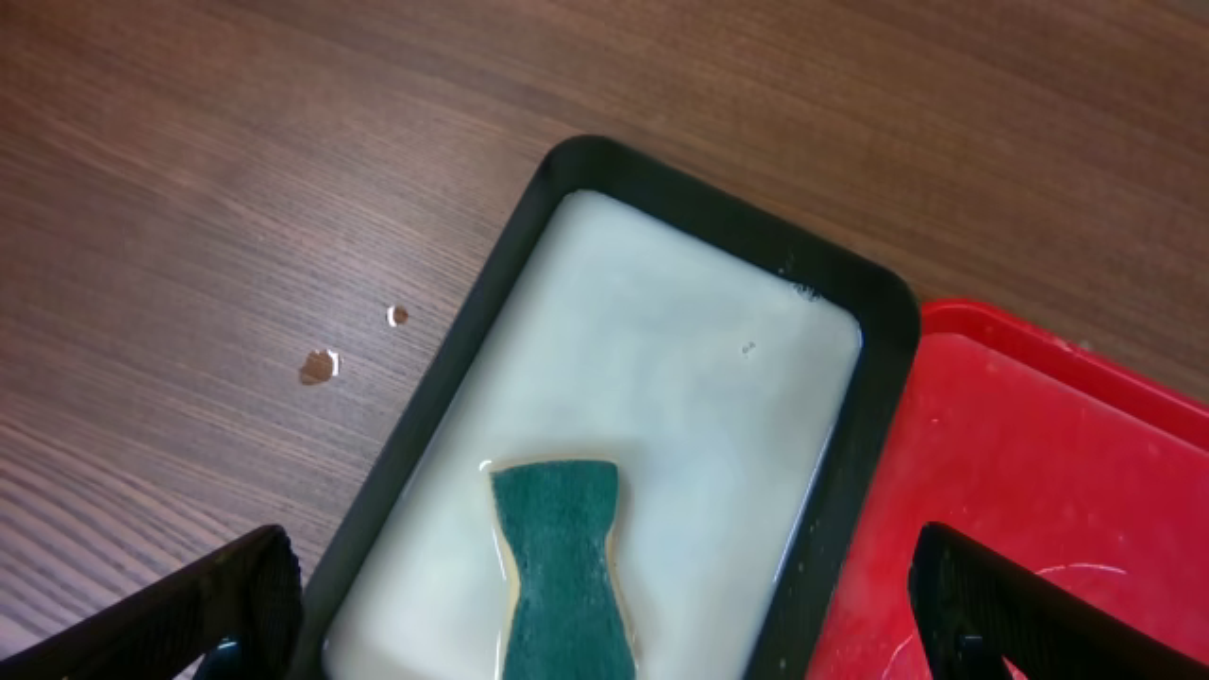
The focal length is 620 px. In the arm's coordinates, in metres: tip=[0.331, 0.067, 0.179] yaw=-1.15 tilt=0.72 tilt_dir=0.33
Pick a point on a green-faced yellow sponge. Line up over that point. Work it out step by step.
Green-faced yellow sponge: pixel (556, 497)
Where the gripper would land: (570, 526)
Gap right in the picture ≈ -0.007 m
Gap up in the picture ≈ 0.012 m
Picture right, in the arm's axes = (cos(yaw), sin(yaw)) = (cos(-1.15), sin(-1.15)) = (0.408, -0.913)
Picture up, in the arm's axes = (-sin(yaw), cos(yaw)) = (0.913, 0.408)
Move = gap right × picture right + gap up × picture up = -0.007 × (0.408, -0.913) + 0.012 × (0.913, 0.408) = (0.008, 0.011) m
Target = tip + move = (0.331, 0.067) + (0.008, 0.011) = (0.339, 0.078) m
Distance to move = √(0.008² + 0.011²) = 0.014 m
Already lined up (within 0.02 m)? 0.014 < 0.02, so yes
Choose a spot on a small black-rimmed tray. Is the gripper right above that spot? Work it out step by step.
Small black-rimmed tray: pixel (682, 342)
Where the gripper would land: (570, 526)
Gap right in the picture ≈ 0.054 m
Gap up in the picture ≈ 0.086 m
Picture right, in the arm's axes = (cos(yaw), sin(yaw)) = (cos(-1.15), sin(-1.15)) = (0.408, -0.913)
Picture up, in the arm's axes = (-sin(yaw), cos(yaw)) = (0.913, 0.408)
Move = gap right × picture right + gap up × picture up = 0.054 × (0.408, -0.913) + 0.086 × (0.913, 0.408) = (0.101, -0.014) m
Target = tip + move = (0.331, 0.067) + (0.101, -0.014) = (0.432, 0.053) m
Distance to move = √(0.101² + (-0.014)²) = 0.102 m
Lined up (within 0.02 m)? 0.102 ≥ 0.02, so no
